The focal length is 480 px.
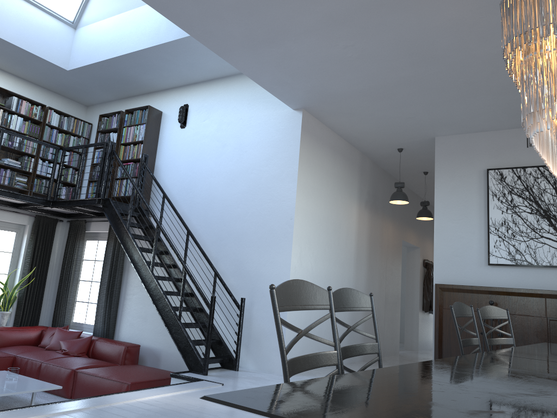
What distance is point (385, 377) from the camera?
1.33 metres

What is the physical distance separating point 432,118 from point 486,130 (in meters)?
0.86

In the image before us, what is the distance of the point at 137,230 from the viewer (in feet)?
24.4

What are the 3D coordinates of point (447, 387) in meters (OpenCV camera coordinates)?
(0.44, 0.52, 1.26)

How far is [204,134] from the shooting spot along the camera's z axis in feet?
23.5

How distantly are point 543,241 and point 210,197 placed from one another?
4.33 metres

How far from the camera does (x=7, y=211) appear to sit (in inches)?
296

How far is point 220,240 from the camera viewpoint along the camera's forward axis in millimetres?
6549

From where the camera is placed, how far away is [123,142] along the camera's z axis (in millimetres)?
7666

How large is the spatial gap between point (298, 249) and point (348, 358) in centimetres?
225

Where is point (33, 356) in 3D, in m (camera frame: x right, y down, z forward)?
(-3.27, 2.23, 6.42)

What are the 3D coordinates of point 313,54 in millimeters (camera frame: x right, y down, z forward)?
(351, -1375, 4892)

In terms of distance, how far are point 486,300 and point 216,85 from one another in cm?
477

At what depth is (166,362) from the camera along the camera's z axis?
6.56 m

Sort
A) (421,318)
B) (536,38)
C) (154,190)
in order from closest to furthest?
1. (536,38)
2. (154,190)
3. (421,318)

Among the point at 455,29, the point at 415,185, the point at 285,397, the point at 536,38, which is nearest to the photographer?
the point at 285,397

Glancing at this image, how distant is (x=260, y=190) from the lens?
6.38 metres

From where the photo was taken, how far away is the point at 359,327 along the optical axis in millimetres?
7580

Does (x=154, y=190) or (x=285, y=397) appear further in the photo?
(x=154, y=190)

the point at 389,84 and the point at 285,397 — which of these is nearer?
the point at 285,397

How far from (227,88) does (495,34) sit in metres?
3.91

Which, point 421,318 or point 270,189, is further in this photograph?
point 421,318

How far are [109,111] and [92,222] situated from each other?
6.54ft
